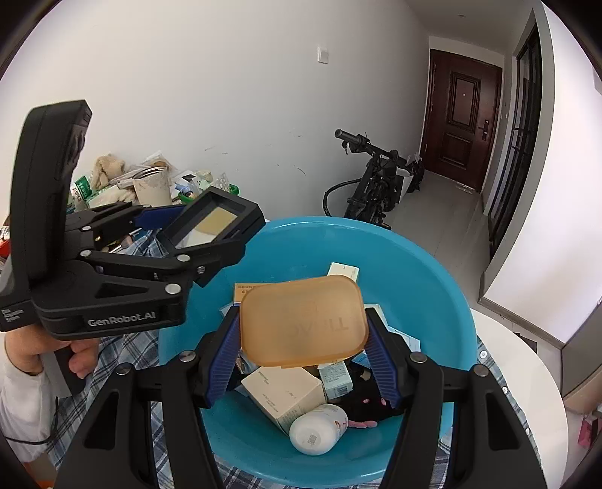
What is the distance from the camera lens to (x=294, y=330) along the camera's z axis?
0.099 meters

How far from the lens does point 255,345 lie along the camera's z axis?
0.098m

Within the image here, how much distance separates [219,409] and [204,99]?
86.3 centimetres

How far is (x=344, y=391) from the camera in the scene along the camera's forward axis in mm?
196

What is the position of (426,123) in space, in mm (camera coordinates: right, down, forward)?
(2083, -2097, 2968)

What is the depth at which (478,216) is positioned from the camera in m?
2.255

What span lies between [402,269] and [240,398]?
0.270m

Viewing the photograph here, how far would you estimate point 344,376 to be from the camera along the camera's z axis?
0.640 ft

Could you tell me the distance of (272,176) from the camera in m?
1.081

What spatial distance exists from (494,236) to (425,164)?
6.777 ft

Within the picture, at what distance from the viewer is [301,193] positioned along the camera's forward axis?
132.4 centimetres

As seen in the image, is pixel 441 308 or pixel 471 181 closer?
pixel 441 308

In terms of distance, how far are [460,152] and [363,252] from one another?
3.845m

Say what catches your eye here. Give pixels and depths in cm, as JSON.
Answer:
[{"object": "magnifier", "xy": [211, 222], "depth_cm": 17.6}, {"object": "orange lid", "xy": [303, 320], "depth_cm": 10.1}]

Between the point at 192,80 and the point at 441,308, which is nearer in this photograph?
the point at 441,308

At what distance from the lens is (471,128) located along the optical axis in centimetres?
246.8

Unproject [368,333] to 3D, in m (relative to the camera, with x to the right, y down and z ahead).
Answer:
(0.031, 0.037, 0.096)

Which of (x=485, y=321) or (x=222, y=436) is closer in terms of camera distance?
(x=222, y=436)
